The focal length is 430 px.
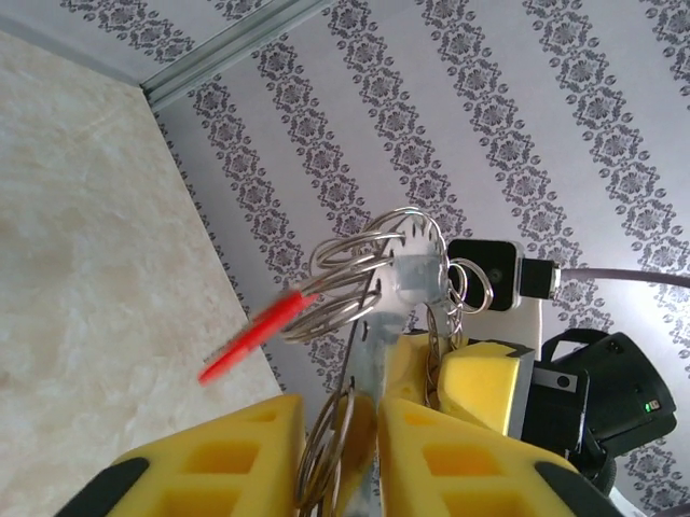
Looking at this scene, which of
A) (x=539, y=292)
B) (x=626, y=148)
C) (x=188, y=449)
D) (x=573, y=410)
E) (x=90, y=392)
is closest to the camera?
(x=188, y=449)

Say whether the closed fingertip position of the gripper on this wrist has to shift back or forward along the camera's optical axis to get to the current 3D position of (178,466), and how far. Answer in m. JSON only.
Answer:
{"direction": "back", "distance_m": 0.031}

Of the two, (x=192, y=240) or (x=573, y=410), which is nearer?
(x=573, y=410)

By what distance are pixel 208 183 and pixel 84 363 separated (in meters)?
0.444

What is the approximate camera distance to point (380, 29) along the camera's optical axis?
26.12 inches

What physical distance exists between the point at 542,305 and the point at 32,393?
65.1cm

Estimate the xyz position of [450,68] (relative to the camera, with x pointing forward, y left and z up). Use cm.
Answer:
(64.9, -17.3, 29.8)

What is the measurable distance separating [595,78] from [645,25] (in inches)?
3.49

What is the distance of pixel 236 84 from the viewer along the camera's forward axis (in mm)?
720

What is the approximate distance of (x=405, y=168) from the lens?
2.233ft

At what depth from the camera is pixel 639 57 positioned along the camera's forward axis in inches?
23.49

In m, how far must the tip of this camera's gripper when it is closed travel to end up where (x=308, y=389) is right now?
0.686

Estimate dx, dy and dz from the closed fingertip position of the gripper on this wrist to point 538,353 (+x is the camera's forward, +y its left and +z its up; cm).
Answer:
(14.7, -11.4, -1.8)

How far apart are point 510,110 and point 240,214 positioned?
46.8 centimetres

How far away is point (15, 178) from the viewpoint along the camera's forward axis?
382 mm

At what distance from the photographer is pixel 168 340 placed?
482mm

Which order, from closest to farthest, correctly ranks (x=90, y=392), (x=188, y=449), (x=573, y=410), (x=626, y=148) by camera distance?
1. (x=188, y=449)
2. (x=573, y=410)
3. (x=90, y=392)
4. (x=626, y=148)

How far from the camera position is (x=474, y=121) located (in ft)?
2.136

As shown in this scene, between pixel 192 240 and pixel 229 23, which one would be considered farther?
pixel 229 23

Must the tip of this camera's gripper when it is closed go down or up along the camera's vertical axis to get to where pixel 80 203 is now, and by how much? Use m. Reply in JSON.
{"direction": "up", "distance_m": 0.097}

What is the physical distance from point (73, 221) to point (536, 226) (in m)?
0.616

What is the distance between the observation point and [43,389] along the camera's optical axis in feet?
1.066

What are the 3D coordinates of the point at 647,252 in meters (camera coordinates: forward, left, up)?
(0.624, -0.461, 0.014)

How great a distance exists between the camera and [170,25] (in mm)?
615

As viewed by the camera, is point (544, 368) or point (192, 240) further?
point (192, 240)

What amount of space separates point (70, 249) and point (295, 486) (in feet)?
1.395

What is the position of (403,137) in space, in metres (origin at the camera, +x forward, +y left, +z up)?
(0.676, -0.105, 0.199)
